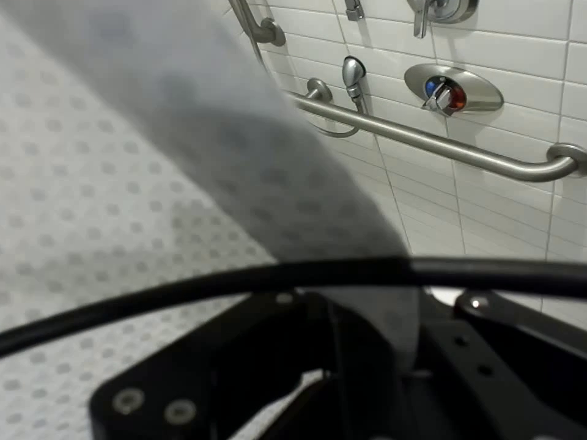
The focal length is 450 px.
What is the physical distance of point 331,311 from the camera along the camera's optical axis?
0.384 feet

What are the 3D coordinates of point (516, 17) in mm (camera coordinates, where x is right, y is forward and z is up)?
(351, 728, 320)

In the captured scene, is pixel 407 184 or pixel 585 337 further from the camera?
pixel 407 184

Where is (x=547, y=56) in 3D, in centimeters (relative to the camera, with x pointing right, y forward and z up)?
(40.9, 74.8, 26.5)

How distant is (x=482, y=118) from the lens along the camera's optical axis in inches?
38.07

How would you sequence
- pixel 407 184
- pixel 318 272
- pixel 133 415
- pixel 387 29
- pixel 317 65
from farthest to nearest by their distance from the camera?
pixel 407 184 > pixel 317 65 > pixel 387 29 > pixel 318 272 > pixel 133 415

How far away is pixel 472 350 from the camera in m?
0.096

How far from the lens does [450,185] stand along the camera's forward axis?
130.1cm

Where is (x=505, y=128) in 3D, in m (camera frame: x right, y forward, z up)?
(0.434, 0.944, 0.188)

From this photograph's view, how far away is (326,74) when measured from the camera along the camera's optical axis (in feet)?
4.028

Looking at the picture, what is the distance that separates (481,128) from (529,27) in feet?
0.941

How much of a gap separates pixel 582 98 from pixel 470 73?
0.633 feet

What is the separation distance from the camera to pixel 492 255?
4.829 feet

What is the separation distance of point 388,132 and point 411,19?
1.013 ft

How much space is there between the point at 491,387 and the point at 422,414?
13 mm

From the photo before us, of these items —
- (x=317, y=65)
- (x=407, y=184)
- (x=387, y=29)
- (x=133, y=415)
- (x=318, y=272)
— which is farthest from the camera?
(x=407, y=184)

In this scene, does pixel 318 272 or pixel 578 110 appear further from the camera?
pixel 578 110

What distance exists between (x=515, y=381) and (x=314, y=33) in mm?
1133

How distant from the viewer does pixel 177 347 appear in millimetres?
98

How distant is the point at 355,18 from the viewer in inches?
37.72

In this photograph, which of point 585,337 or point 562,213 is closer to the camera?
point 585,337

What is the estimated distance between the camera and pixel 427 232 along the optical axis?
167.7 cm

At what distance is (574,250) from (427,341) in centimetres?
124.4
